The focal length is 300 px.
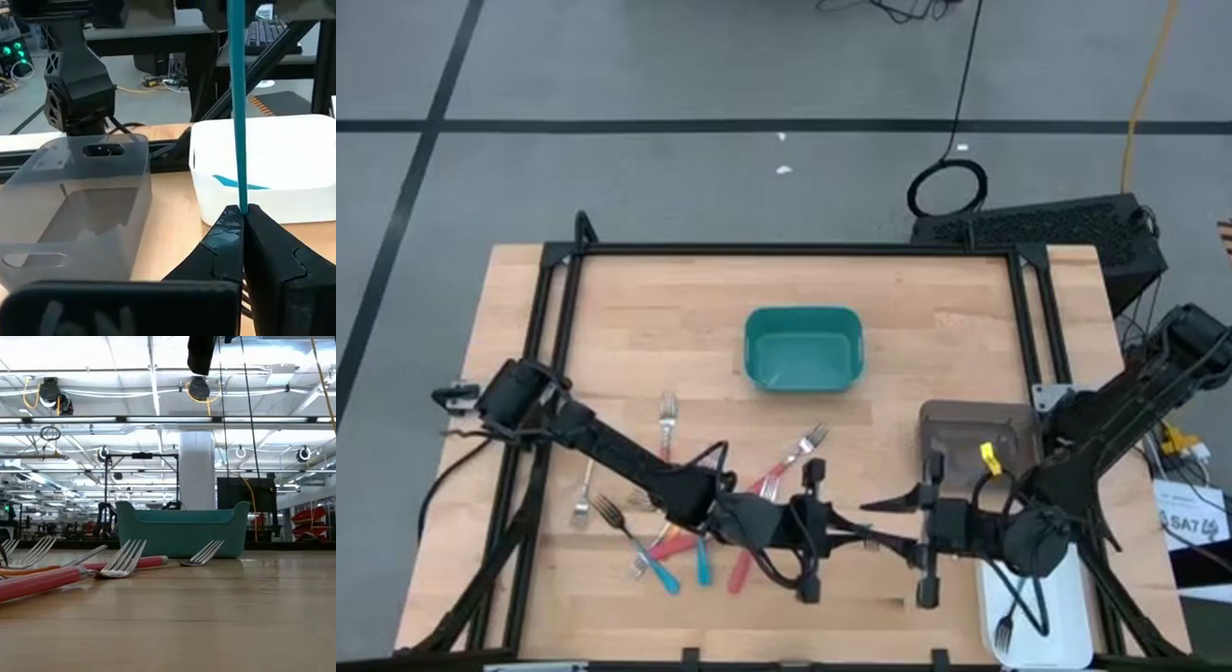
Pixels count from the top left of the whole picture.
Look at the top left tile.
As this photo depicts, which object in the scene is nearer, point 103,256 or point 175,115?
point 103,256

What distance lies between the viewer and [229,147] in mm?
423

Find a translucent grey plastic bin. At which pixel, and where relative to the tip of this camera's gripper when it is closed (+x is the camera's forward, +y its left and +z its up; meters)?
(49,215), offset (0.302, 0.175, -0.040)

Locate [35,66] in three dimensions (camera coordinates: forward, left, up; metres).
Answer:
(4.957, 2.014, 1.554)

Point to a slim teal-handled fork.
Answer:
[234, 93]

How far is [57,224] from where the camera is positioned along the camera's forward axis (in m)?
0.403

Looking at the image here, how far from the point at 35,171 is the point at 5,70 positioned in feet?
15.972

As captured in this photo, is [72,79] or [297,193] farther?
[72,79]

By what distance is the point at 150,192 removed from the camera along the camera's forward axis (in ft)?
1.355

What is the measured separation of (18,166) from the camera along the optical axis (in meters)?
0.515

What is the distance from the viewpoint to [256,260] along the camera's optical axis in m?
0.076

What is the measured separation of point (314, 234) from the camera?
12.73 inches

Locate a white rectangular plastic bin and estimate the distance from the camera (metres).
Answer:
(283, 191), 0.314 metres

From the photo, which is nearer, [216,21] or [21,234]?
[216,21]

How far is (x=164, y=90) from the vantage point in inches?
135.41

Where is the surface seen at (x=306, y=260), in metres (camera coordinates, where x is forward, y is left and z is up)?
(0.062, -0.030, -0.020)

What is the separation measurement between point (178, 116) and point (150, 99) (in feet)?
1.962

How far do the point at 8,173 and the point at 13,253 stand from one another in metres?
0.264

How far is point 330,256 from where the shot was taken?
294mm

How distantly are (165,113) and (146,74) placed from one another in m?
1.400
